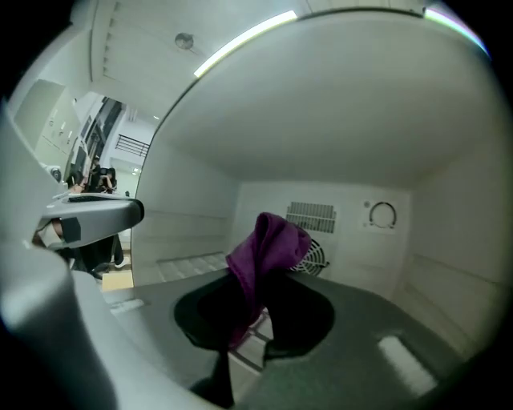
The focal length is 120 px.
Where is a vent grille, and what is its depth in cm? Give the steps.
Pixel: (313, 217)
Edge pixels: (286, 214), (334, 219)
Size in the image = √((334 - 286)² + (219 - 214)²) = 48 px
Actual size ≈ 7.9 cm
Distance from the camera = focal length · actual size / size in the image = 120 · 7.9 / 48 = 19.8 cm
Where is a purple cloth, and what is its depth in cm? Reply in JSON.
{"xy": [276, 243], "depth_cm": 9.5}
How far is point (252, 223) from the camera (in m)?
0.252
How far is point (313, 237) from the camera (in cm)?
18.0
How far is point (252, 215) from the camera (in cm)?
25.6
